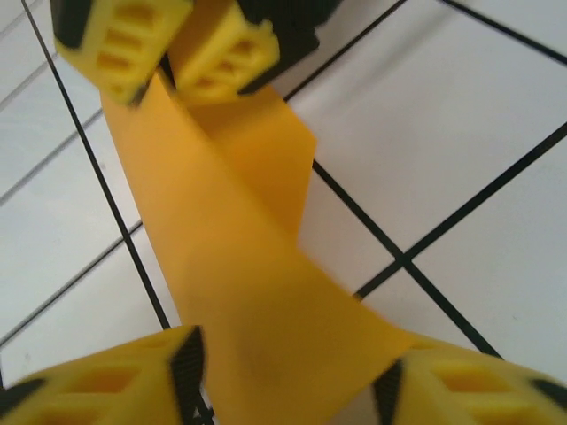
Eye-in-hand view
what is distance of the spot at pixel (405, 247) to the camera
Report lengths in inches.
5.3
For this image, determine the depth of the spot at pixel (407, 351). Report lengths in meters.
0.074
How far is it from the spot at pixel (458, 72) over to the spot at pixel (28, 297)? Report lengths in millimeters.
253
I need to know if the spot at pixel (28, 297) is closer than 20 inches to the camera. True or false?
true
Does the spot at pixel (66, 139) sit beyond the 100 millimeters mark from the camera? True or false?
true
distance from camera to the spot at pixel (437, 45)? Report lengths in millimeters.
160
